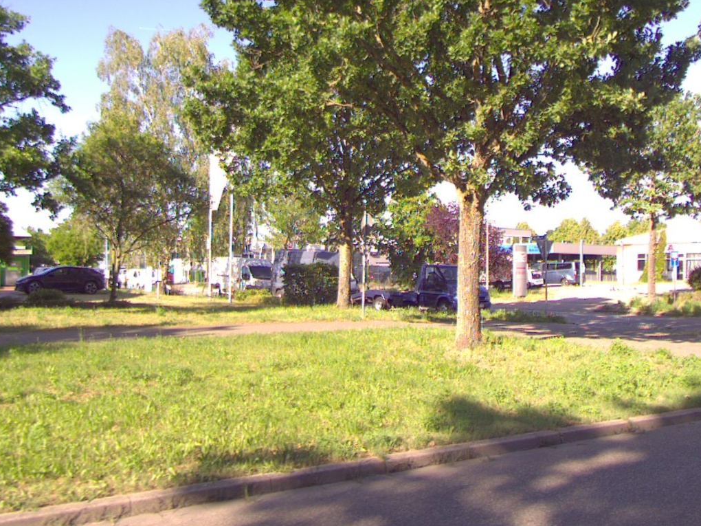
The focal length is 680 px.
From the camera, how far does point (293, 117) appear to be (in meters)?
14.9

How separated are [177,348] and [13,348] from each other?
8.38 feet

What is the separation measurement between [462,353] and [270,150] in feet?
19.3

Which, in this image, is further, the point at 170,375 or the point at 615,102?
the point at 615,102

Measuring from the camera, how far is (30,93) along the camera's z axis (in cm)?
1604

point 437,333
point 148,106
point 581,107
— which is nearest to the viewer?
point 581,107

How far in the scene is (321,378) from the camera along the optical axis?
8.79 metres

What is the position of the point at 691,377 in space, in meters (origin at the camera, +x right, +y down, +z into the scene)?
(4.51, 1.45, 9.06)

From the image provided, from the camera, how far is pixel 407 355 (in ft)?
34.9

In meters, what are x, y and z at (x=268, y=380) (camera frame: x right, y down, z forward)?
(-1.04, 1.43, 8.54)

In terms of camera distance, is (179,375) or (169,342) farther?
(169,342)

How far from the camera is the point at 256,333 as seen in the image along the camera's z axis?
13.5 m

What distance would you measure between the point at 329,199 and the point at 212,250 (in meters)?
13.6

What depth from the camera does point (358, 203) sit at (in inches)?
839

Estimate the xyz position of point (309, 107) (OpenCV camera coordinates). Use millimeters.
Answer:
(-801, -2891, 13119)

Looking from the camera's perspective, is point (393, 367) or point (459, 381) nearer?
point (459, 381)

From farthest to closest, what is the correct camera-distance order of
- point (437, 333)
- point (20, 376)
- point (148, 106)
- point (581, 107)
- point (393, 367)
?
1. point (148, 106)
2. point (437, 333)
3. point (581, 107)
4. point (393, 367)
5. point (20, 376)

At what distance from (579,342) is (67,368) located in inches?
353

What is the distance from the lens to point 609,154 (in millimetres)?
12501

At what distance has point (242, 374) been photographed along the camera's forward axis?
911 cm

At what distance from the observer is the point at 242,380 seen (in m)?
8.65

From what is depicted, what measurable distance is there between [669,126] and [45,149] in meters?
23.7

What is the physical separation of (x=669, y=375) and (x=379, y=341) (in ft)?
16.8
